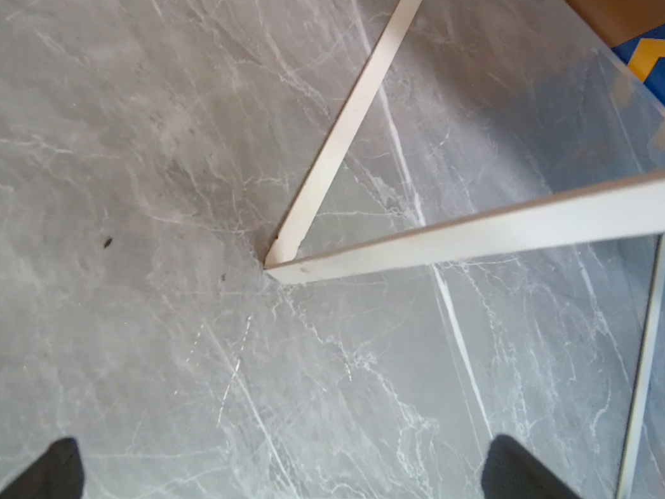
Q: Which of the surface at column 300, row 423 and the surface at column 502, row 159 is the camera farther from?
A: the surface at column 502, row 159
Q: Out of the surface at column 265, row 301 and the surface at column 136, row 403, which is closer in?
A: the surface at column 136, row 403
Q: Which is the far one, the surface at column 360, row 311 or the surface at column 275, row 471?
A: the surface at column 360, row 311
